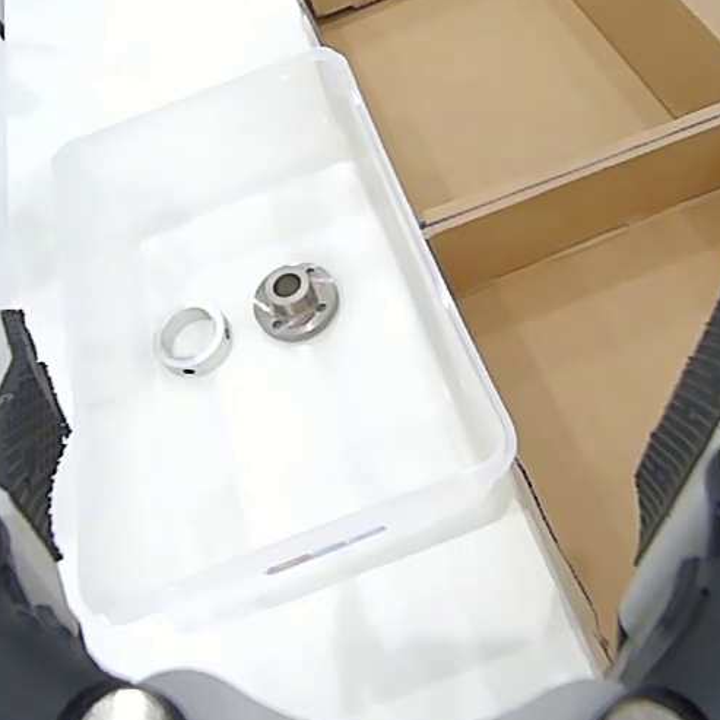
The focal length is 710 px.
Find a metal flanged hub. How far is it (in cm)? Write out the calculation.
Pixel: (297, 300)
Opposite edges: (289, 266), (304, 339)
Size in pixels = sqrt((304 - 289)^2 + (339 - 266)^2) = 75 px
Real size: about 4.8 cm
Depth = focal length * real size / size in pixels = 710 * 4.8 / 75 = 45.4 cm
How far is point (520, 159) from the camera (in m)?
0.494
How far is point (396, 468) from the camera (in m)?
0.396
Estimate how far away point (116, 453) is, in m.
0.421
